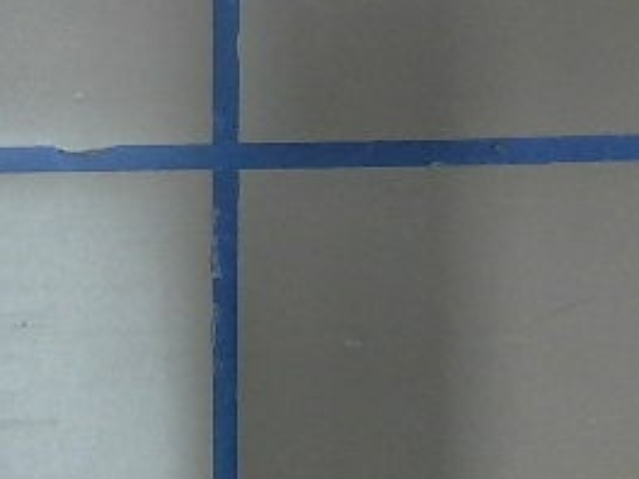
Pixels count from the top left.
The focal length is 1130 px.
Input: From the camera, how far is the point at (x=461, y=327)?
1. 11.7 in
2. 7.9 in
3. 17.5 in
4. 5.3 in
Output: 3. 17.5 in
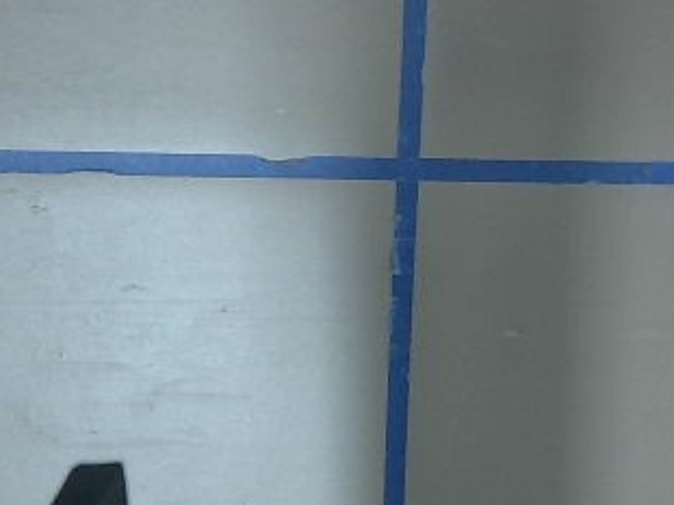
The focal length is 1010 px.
Input: From the camera, how far is the point at (x=412, y=280)?
1. 8.1 in
2. 17.3 in
Output: 2. 17.3 in
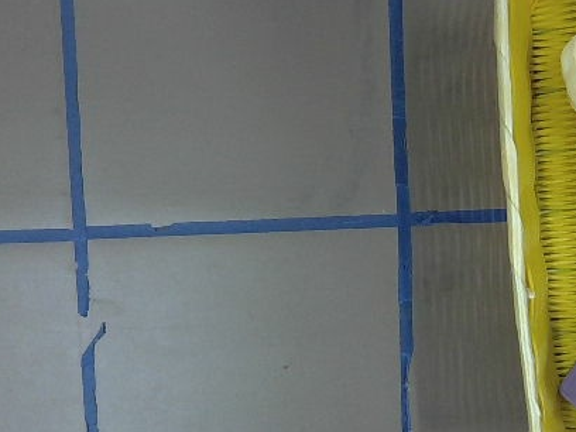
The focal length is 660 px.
Input: From the camera, how far is the point at (x=448, y=417)?
1. 29.8 in
2. 19.3 in
3. 46.1 in
Output: 2. 19.3 in
